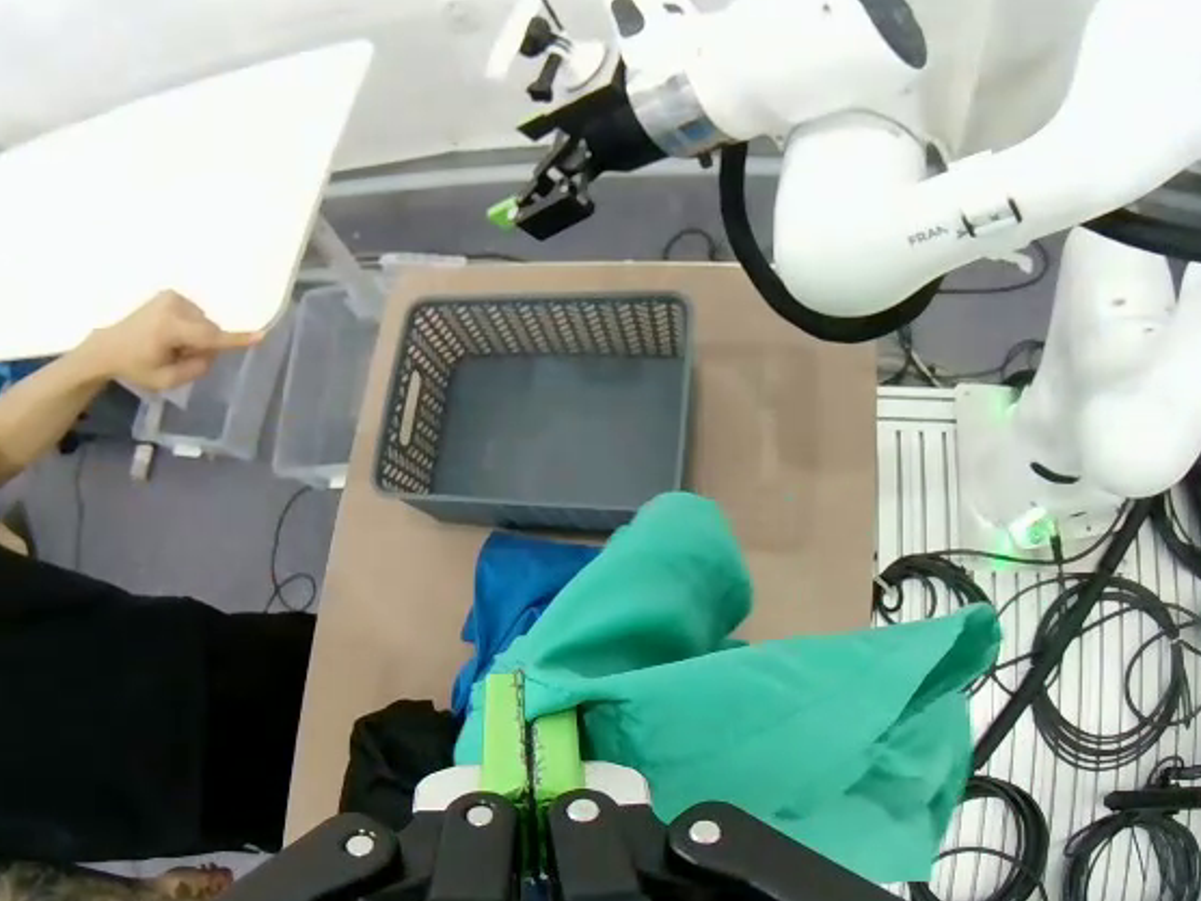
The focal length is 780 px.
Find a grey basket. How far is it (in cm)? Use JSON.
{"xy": [536, 409], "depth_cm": 87.2}
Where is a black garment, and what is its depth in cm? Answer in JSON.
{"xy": [400, 744], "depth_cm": 66.5}
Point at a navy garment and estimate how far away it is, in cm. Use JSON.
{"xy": [521, 571], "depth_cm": 74.8}
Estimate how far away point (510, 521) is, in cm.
79.3
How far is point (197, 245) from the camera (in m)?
1.098
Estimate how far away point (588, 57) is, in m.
0.459
